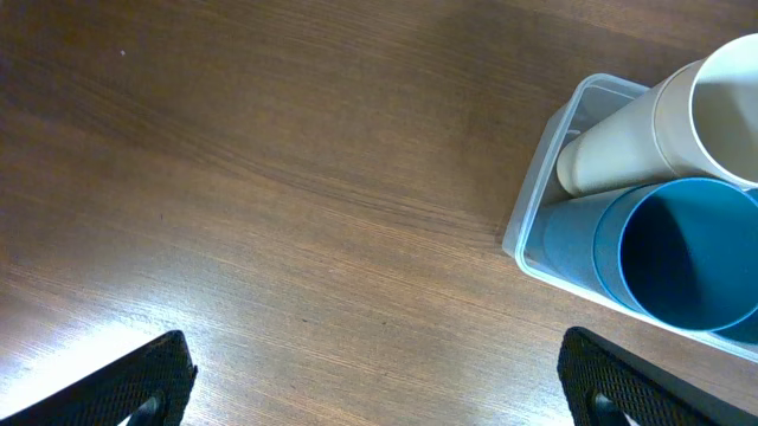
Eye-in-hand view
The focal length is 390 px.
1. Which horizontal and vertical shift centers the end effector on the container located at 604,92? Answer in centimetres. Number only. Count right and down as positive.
19.4, -2.1
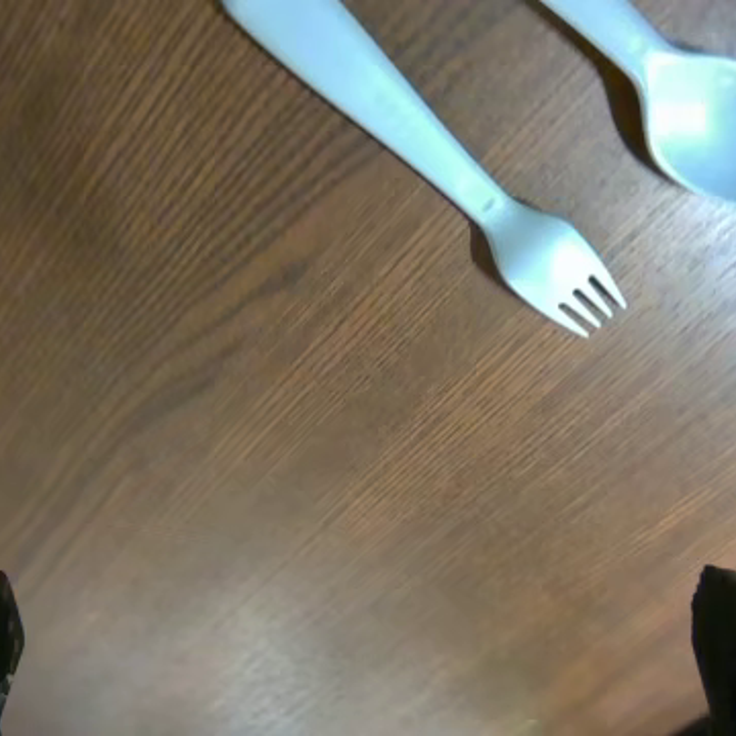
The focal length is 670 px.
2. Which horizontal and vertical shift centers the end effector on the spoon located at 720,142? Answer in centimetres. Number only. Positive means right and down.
10.9, -5.1
